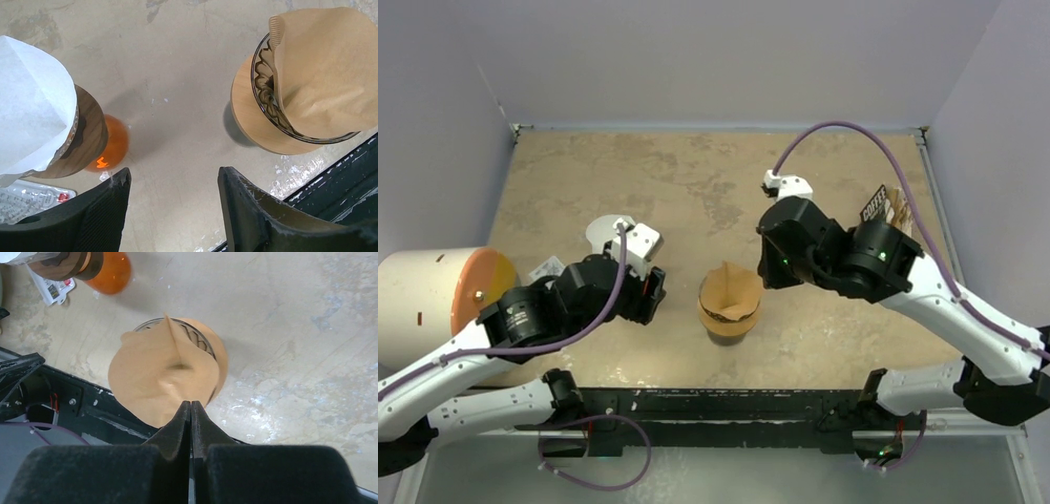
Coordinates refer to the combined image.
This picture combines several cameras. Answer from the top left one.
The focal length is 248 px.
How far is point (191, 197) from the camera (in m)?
0.38
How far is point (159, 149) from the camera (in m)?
0.39
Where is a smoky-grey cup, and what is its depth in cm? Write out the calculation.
Pixel: (232, 133)
Endpoints: (223, 110), (246, 147)
Size in the image = √((246 - 223)² + (147 - 110)²) = 44 px
Physical size ≈ 6.8 cm
Depth = focal length · physical size / size in the image = 248 · 6.8 / 44 = 38.3 cm
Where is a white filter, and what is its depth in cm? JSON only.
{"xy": [8, 105], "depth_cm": 20.5}
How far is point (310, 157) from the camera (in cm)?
39.1
